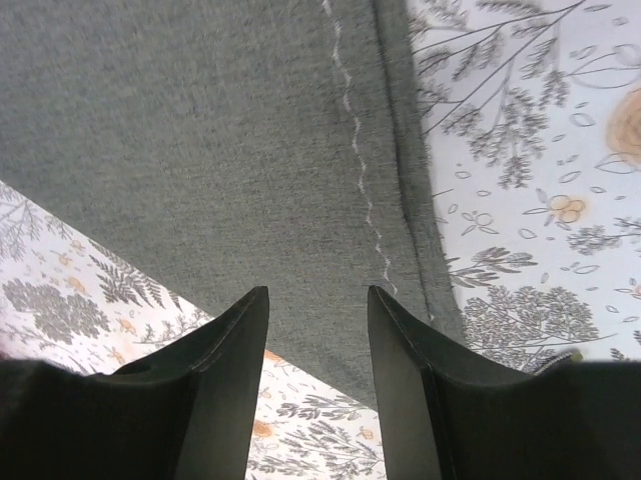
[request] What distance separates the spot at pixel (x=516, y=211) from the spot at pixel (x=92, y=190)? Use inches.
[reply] about 11.2 inches
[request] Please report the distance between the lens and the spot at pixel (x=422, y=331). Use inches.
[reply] about 3.9 inches
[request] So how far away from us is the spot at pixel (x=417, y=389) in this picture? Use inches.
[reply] about 2.9 inches
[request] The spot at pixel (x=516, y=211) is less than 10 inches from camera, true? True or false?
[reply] true
